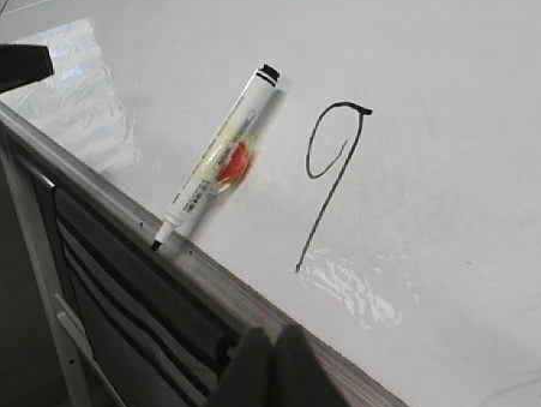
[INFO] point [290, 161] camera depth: 35.6 cm
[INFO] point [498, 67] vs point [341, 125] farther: point [341, 125]
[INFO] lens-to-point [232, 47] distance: 43.2 cm
